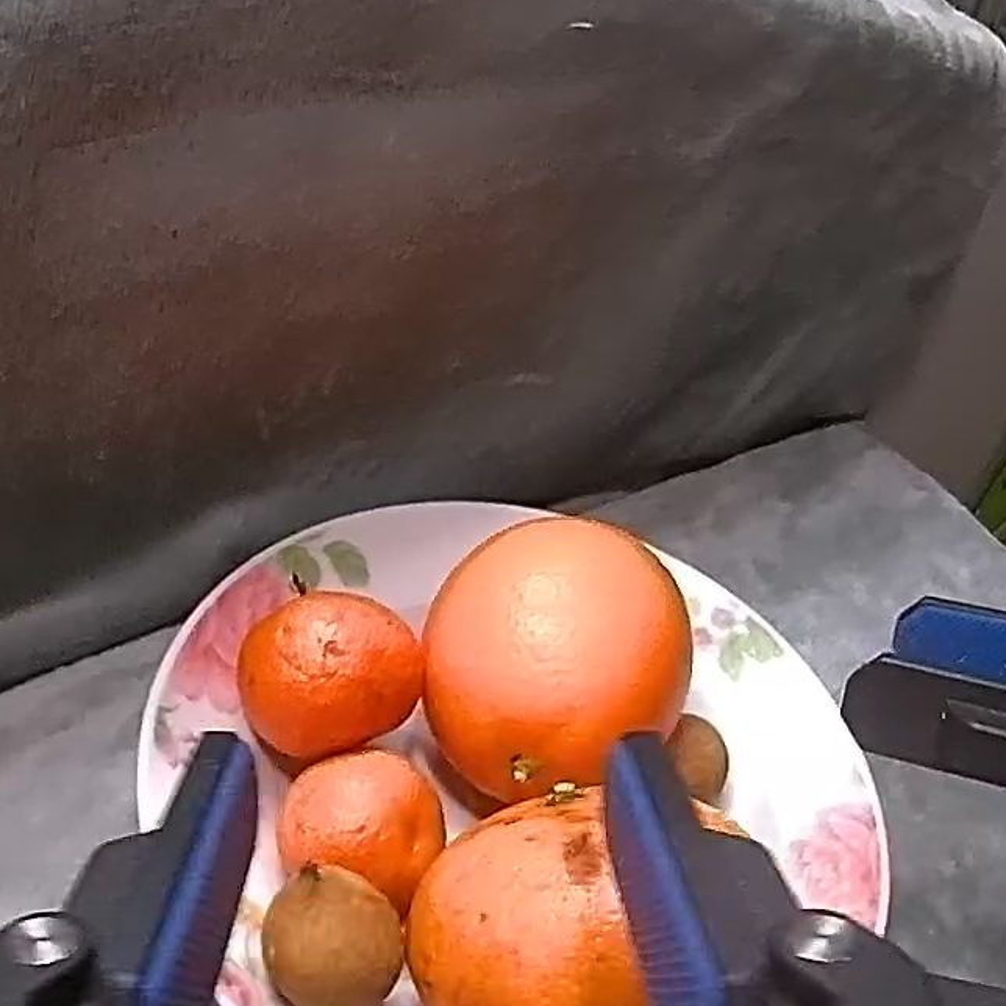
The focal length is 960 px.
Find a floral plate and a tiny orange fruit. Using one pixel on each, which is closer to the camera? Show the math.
Floral plate: at (802, 784), depth ≈ 22.8 cm
Tiny orange fruit: at (333, 666), depth ≈ 19.3 cm
Depths: 19.3 < 22.8
Closer: tiny orange fruit
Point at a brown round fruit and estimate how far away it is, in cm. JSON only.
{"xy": [333, 941], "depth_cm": 15.6}
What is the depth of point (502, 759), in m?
0.20
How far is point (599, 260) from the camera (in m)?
0.26
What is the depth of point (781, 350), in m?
0.35
